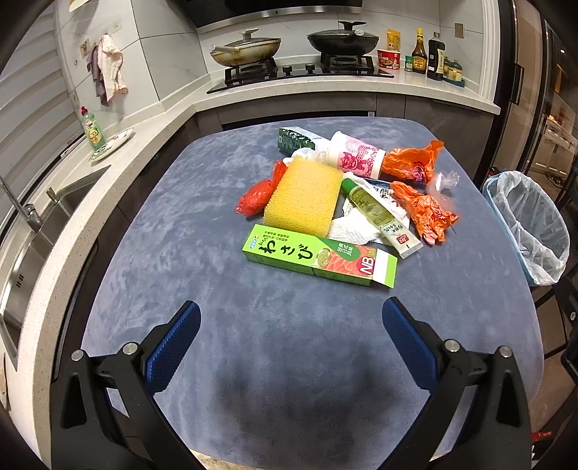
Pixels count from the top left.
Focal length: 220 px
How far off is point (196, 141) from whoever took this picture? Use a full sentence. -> Point (196, 141) appears at a camera distance of 589 mm.
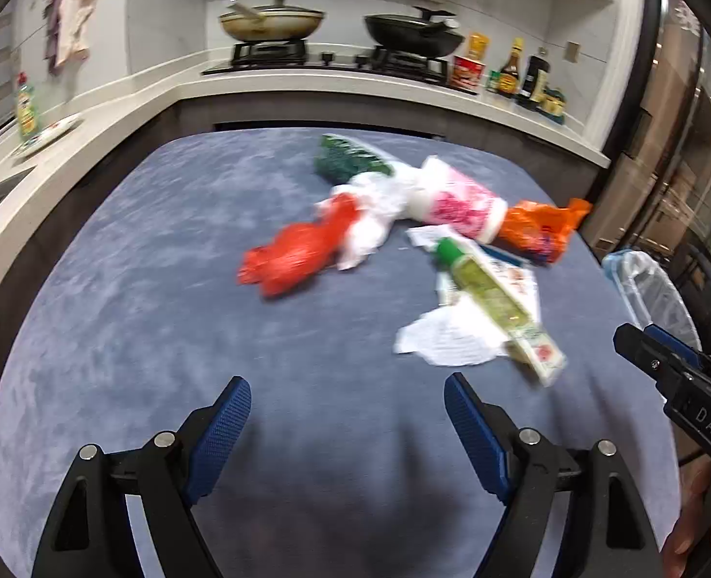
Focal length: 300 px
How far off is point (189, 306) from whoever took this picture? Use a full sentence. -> Point (189, 306) appears at a camera distance of 204 mm.
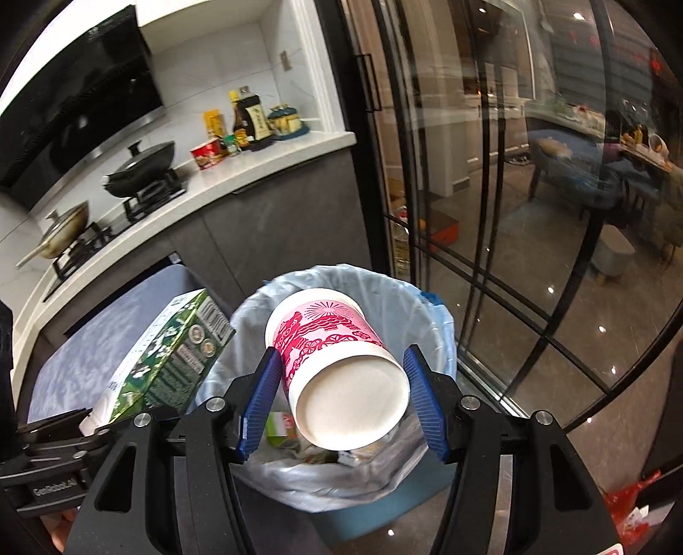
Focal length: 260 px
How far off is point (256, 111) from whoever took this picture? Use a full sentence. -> Point (256, 111) appears at a camera distance of 769 mm.
